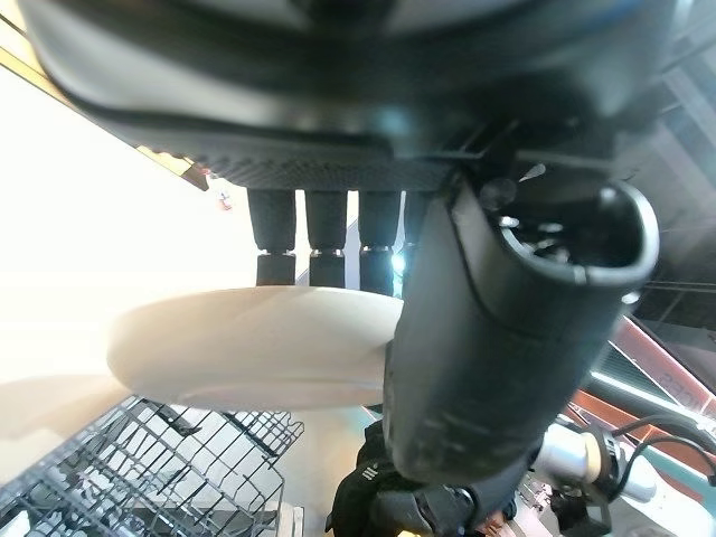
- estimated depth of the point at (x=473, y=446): 2.8 inches
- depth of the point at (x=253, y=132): 2.2 inches
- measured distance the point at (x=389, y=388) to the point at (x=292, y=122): 2.6 inches
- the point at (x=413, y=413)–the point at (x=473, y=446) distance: 0.5 inches
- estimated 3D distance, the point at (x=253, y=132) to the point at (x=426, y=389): 2.2 inches
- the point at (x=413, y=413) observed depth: 2.9 inches
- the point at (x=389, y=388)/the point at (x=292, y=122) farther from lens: The point at (x=389, y=388)
